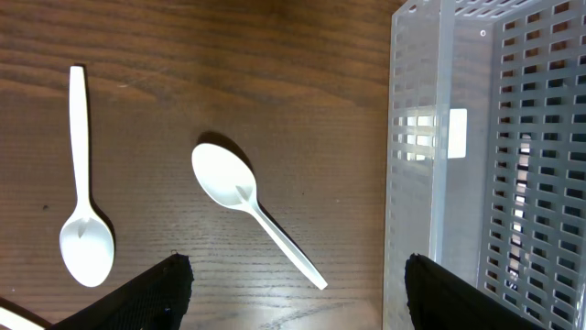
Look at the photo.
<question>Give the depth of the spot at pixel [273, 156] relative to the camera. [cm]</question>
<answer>25.2 cm</answer>
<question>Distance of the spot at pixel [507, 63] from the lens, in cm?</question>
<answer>26.4 cm</answer>
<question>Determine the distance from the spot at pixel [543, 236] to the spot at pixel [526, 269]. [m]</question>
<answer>0.033 m</answer>
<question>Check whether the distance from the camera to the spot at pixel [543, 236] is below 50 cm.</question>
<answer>yes</answer>
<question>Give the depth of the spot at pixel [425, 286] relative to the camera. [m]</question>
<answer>0.081 m</answer>
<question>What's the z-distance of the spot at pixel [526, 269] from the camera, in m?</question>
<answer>0.251 m</answer>
